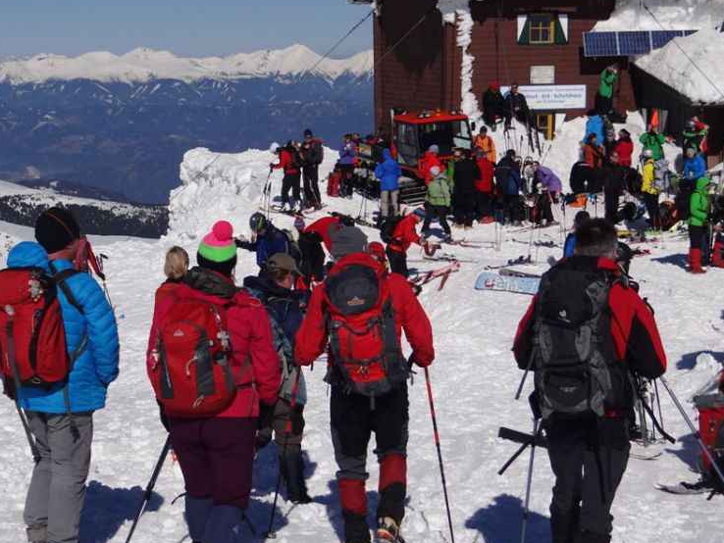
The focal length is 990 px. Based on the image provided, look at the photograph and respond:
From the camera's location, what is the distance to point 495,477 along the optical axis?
760cm

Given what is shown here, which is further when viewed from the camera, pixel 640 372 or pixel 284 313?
pixel 284 313

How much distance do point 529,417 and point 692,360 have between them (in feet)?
8.98

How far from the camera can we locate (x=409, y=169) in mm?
22849

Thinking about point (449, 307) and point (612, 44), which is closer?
point (449, 307)

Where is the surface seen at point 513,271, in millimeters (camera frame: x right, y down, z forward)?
(2278, -7, 15002)

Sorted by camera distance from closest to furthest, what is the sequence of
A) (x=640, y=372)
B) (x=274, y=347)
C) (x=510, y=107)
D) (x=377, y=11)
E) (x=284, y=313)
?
(x=640, y=372) → (x=274, y=347) → (x=284, y=313) → (x=510, y=107) → (x=377, y=11)

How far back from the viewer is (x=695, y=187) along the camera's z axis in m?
15.5

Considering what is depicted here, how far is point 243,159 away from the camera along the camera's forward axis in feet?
97.7

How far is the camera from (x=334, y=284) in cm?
549

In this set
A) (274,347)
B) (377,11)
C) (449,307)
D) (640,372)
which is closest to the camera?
(640,372)

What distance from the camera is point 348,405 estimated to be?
224 inches

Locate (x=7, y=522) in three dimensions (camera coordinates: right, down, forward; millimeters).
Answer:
(-2282, 1620, 6299)

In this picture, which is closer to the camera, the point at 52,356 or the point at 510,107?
the point at 52,356

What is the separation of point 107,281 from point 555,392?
1586 cm

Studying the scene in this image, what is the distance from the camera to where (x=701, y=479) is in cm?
717

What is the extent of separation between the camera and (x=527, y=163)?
2250cm

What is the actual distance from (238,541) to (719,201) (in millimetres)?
12381

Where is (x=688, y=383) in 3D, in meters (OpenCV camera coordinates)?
(3.42, 1.18, 10.50)

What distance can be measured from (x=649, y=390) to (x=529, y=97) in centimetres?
1896

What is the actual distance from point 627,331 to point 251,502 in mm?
3428

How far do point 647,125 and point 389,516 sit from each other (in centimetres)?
2317

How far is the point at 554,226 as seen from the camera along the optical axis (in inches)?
826
